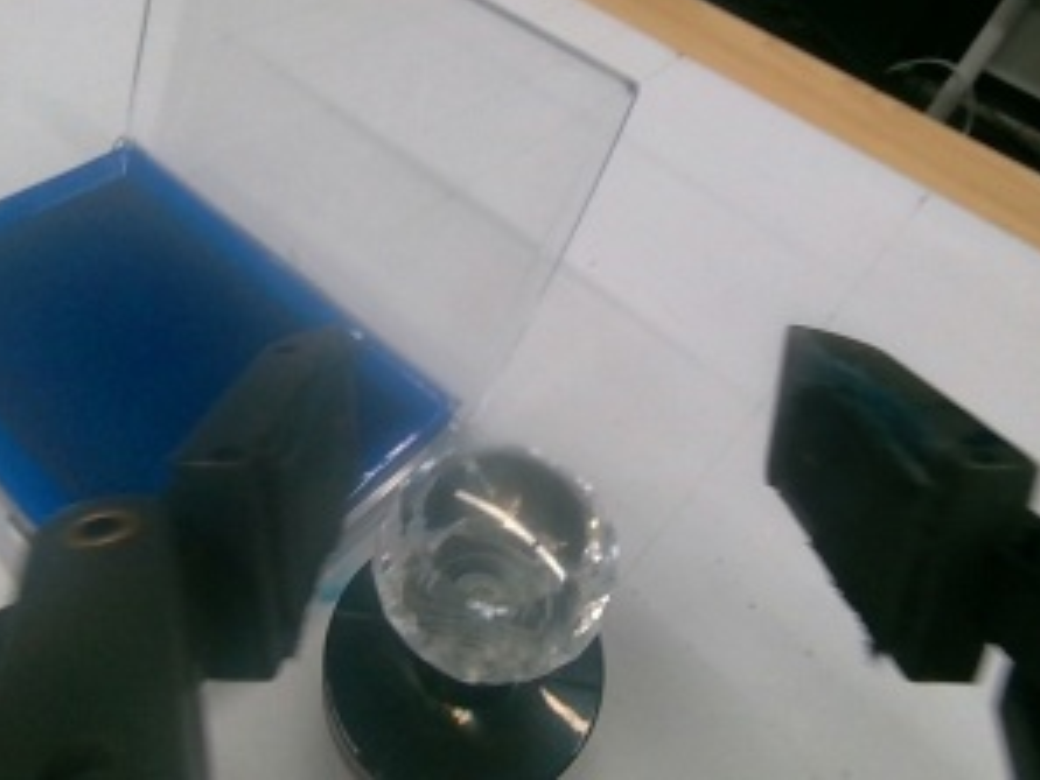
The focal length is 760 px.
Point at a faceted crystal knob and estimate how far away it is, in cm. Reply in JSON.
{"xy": [495, 550], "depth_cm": 10.2}
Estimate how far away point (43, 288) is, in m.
0.188
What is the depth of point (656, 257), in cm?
25.3
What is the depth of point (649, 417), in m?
0.210
